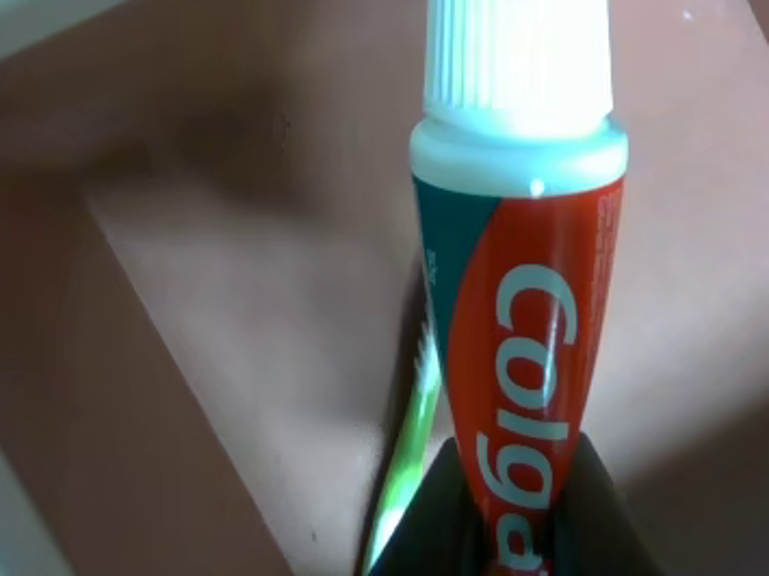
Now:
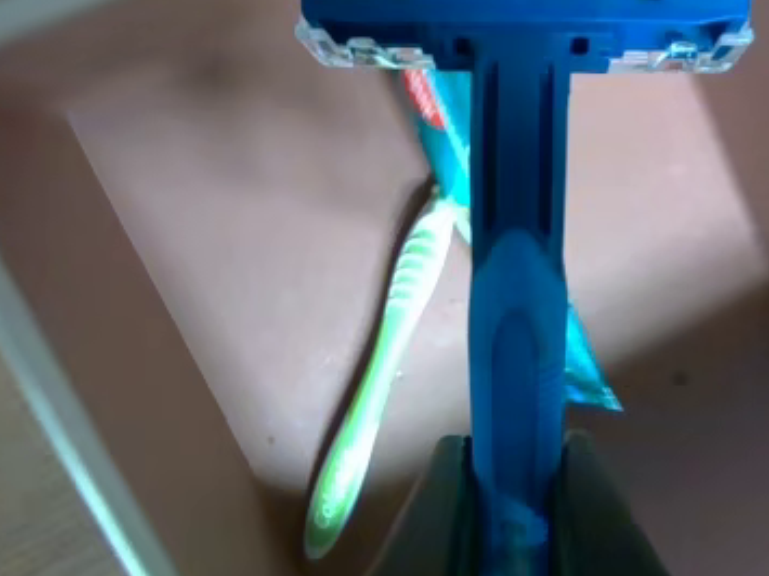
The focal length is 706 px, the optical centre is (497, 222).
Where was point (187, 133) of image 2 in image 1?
[206, 183]
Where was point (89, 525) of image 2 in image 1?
out of view
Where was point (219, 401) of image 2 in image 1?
[253, 493]
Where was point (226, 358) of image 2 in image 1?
[258, 442]
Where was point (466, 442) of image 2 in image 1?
on the gripper
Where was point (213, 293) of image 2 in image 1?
[241, 366]
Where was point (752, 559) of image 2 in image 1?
out of view
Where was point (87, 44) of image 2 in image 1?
[67, 86]
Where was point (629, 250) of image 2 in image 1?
[724, 294]
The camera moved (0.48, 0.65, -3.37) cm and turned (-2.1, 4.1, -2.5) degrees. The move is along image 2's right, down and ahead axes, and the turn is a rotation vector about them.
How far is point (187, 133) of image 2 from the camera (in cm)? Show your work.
Same point in image 1: (206, 183)
Lens distortion: small
Corrected for the turn = (206, 183) rotated by (2.1, -4.1, 2.5) degrees = (147, 141)
Parallax in x = 147 - 187 = -40 px
Pixels from centre = 147 - 497 = -350 px
Depth = (focal length · move right - pixels from centre · move ahead) / parallax = (706 · 0.48 - (-350) · (-3.37)) / (-40) = (338.88 - 1179.5) / (-40) = -840.62 / (-40) = 21.0 cm
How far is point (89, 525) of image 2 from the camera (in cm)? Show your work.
Same point in image 1: out of view, so can't triangulate
Depth by eye ≈ 20.9 cm
